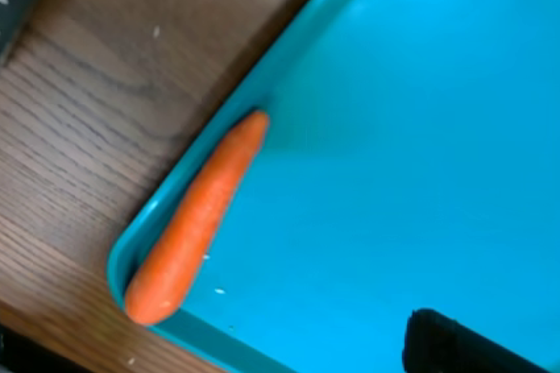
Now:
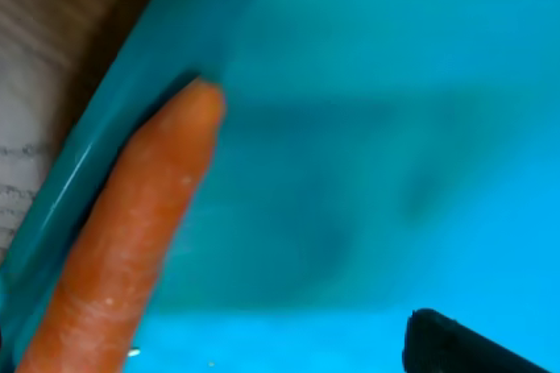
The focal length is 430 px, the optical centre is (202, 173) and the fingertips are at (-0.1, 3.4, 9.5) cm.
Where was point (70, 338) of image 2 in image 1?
[189, 227]
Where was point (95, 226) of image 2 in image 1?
[206, 170]
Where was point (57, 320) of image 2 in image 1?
[182, 218]
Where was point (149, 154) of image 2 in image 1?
[235, 140]
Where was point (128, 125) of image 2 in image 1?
[227, 127]
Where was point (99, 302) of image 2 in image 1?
[204, 208]
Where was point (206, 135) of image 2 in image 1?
[259, 132]
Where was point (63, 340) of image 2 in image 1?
[185, 228]
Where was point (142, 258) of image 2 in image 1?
[228, 189]
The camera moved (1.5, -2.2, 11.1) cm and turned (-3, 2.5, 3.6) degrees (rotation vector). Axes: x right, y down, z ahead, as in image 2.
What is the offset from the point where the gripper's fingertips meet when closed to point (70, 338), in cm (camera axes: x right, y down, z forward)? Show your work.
In image 1: (189, 227)
Lens distortion: small
Without the rotation = (189, 227) rotated by (3, -2.5, -3.6) degrees = (173, 206)
Shift in y = 206 - 338 = -132 px
Pixels from centre = 206 - 173 = 33 px
Depth = (focal length × move down - pixels from centre × move ahead) / shift = (430 × (-2.2) - 33 × 11.1) / (-132) = (-946 - 366.3) / (-132) = -1312.3 / (-132) = 9.9 cm
Right of the camera = (x - centre x) × depth / focal length = (70 - 202) × 9.9 / 430 = -3.0 cm
Down from the camera = (y - centre y) × depth / focal length = (338 - 173) × 9.9 / 430 = 3.8 cm
Offset = (right, down, depth) - fingertips = (-3.0, 3.8, 9.9) - (-0.1, 3.4, 9.5) = (-2.9, 0.4, 0.4) cm
If I closed now, would that point be between the fingertips? maybe
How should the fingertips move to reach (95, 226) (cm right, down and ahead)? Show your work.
In image 1: (206, 170)
Lens distortion: small
Without the rotation = (206, 170) rotated by (3, -2.5, -3.6) degrees = (186, 148)
Shift in x = 186 - 95 = 91 px
Pixels from centre = 186 - 202 = -16 px
Depth = (focal length × move right - pixels from centre × move ahead) / shift = (430 × 1.5 - (-16) × 11.1) / 91 = (645 - (-177.6)) / 91 = 822.6 / 91 = 9.0 cm
Right of the camera = (x - centre x) × depth / focal length = (95 - 202) × 9.0 / 430 = -2.2 cm
Down from the camera = (y - centre y) × depth / focal length = (226 - 173) × 9.0 / 430 = 1.1 cm
Offset = (right, down, depth) - fingertips = (-2.2, 1.1, 9.0) - (-0.1, 3.4, 9.5) = (-2.1, -2.3, -0.5) cm
If I closed now, would that point be between the fingertips? no
